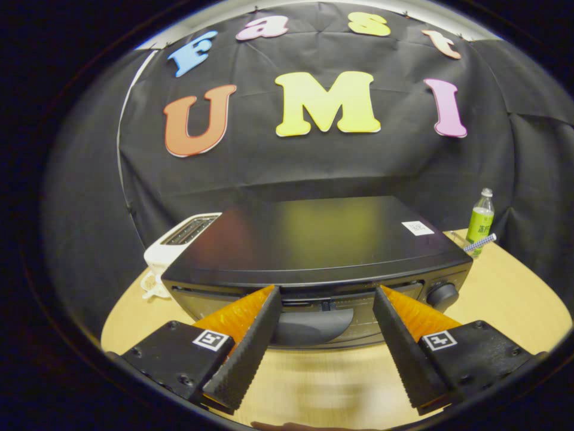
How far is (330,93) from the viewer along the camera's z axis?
0.520 metres

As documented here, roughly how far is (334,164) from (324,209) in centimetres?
33.4

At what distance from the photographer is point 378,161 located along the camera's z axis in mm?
544

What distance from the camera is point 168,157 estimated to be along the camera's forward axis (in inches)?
24.09

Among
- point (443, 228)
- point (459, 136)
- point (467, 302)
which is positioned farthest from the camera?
point (443, 228)

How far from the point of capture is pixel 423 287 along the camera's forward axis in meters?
0.138

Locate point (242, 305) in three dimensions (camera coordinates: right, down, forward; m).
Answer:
(-0.033, 0.068, 0.117)

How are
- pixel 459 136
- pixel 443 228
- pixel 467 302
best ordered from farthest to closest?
pixel 443 228 > pixel 459 136 > pixel 467 302

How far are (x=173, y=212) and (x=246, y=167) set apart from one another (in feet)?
1.161

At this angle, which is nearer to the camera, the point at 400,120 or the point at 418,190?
the point at 400,120

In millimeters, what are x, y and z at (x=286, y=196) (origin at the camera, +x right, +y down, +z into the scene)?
(-2, -70, 619)

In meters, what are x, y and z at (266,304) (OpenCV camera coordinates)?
(-0.016, 0.067, 0.117)

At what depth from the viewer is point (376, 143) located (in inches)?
20.96

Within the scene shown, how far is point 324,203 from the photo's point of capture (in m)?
0.326

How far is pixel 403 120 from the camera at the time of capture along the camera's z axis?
49.1 centimetres

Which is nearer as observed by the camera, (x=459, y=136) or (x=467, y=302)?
(x=467, y=302)

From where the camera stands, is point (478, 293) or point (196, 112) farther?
point (196, 112)

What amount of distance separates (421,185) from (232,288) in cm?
66.3

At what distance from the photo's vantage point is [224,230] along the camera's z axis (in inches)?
10.55

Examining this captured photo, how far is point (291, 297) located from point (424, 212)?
0.651 metres

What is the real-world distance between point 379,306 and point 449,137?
0.734 m

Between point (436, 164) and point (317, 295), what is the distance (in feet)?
2.214

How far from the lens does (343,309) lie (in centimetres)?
14.4
